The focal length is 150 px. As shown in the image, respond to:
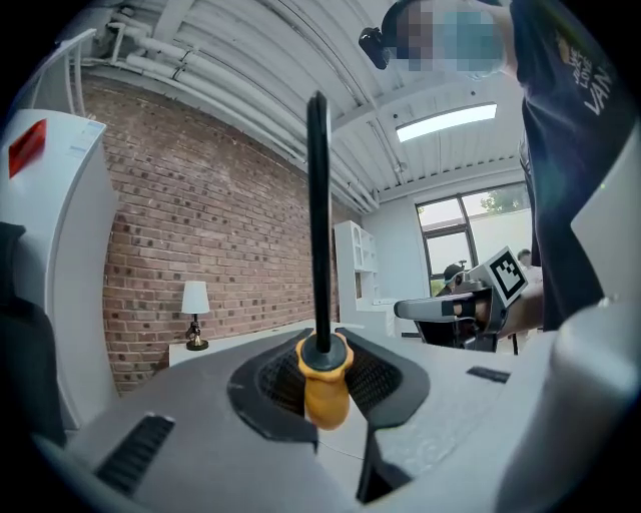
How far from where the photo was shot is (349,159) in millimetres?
2189

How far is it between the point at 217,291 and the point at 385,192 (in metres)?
3.439

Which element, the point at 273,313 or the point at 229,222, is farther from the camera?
the point at 273,313

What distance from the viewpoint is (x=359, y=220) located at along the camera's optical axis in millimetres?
3295

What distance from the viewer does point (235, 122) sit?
1121 millimetres

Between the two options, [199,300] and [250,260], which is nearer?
[199,300]

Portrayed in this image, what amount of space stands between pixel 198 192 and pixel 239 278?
0.707 metres

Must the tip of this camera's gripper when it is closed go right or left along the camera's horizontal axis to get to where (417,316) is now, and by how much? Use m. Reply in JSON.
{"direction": "right", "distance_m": 0.125}

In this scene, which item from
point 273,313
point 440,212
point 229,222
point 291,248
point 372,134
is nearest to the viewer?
point 229,222

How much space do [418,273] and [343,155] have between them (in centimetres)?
241.9

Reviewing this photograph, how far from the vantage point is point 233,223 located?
3.580 feet

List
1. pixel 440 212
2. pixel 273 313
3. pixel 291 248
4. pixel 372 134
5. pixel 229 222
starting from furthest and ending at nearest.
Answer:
pixel 440 212
pixel 372 134
pixel 291 248
pixel 273 313
pixel 229 222

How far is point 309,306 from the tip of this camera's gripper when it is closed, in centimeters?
160.2

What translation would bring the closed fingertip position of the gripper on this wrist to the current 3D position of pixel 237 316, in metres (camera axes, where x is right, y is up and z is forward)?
(-0.619, -0.403, 0.886)

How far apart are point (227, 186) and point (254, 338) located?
1.195 metres

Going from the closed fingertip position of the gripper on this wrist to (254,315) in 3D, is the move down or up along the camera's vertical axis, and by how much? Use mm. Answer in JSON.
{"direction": "down", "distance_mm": 430}

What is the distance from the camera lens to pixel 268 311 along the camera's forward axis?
47.82 inches

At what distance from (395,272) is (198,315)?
3.007 m

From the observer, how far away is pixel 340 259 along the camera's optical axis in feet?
6.810

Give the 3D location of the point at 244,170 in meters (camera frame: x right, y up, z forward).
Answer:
(-0.702, 0.775, 1.220)

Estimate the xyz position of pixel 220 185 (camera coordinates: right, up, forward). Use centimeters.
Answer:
(-79.8, 54.8, 102.7)

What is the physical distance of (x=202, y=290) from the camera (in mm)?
730

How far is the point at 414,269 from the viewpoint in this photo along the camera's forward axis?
2592mm

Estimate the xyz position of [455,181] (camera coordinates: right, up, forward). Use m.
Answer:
(2.608, 1.409, 2.207)

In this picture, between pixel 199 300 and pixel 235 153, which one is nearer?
pixel 199 300

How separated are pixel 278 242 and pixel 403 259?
240.4 centimetres

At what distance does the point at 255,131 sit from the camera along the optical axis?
1287mm
